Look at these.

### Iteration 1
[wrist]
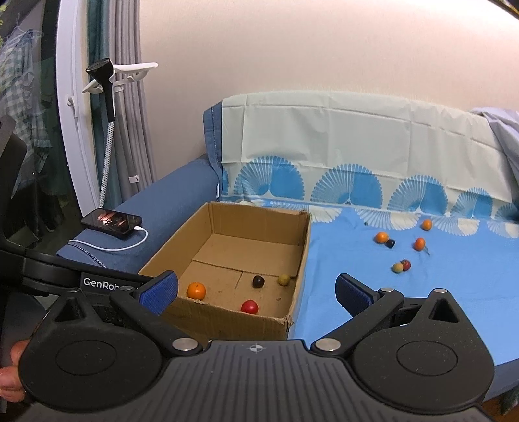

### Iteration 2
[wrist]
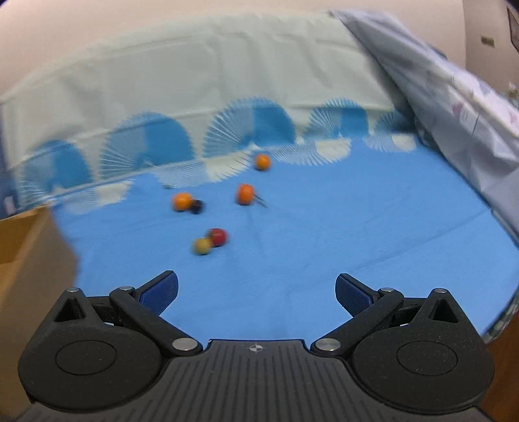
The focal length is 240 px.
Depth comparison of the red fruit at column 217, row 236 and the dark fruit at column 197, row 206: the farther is the dark fruit.
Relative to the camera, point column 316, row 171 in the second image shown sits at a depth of 21.8 inches.
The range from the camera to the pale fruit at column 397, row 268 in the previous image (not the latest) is 21.1 inches.
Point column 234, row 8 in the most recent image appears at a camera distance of 19.8 inches.
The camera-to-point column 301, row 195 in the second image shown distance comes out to 18.7 inches.
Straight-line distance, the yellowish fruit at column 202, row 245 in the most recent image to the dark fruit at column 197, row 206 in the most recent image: 4.2 inches.
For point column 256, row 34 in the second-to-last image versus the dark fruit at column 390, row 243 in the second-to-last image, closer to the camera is the dark fruit at column 390, row 243 in the second-to-last image.
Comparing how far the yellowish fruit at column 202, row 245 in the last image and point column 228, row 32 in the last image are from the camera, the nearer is the yellowish fruit at column 202, row 245 in the last image.
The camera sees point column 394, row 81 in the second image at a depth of 26.1 inches.
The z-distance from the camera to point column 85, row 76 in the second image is 17.3 inches.
